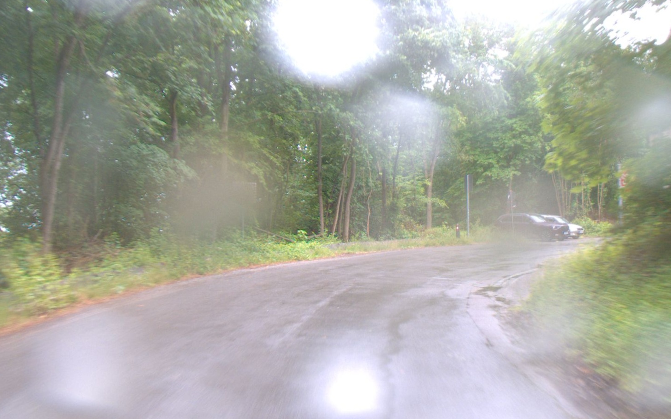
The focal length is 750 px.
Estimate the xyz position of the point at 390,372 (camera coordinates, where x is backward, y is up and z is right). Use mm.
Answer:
(-7346, -1532, 538)

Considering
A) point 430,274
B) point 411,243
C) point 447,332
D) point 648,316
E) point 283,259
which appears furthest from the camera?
point 411,243

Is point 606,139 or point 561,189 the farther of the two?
point 561,189

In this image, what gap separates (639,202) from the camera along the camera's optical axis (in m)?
10.5

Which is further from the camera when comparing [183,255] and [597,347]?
[183,255]

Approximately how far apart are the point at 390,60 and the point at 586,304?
2503 centimetres

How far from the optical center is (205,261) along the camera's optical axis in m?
18.9

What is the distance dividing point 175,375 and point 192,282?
9.06 m

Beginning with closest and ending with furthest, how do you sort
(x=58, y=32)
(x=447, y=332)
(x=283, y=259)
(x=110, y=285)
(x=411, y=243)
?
(x=447, y=332), (x=110, y=285), (x=58, y=32), (x=283, y=259), (x=411, y=243)

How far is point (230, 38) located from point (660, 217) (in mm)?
13225

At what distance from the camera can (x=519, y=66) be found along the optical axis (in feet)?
35.6

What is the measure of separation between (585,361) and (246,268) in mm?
12893

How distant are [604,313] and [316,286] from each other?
329 inches

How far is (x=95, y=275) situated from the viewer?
13884 mm

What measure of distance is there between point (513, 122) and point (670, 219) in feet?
179

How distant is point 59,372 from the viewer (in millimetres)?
6968

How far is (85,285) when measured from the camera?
40.8ft

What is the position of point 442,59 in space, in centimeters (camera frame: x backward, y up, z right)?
(-3637, 699, 522)

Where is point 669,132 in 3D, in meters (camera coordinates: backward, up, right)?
(-11.21, 1.11, 5.05)

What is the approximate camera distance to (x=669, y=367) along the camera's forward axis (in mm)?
6446

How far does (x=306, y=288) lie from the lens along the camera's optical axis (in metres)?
15.4

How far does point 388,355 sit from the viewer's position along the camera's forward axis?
321 inches
